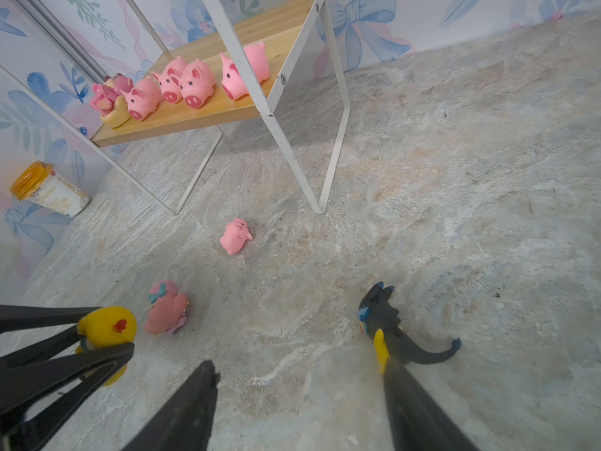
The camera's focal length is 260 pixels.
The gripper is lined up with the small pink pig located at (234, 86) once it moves 0.062 m left and 0.092 m up.
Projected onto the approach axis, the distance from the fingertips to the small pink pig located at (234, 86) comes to 0.188 m.
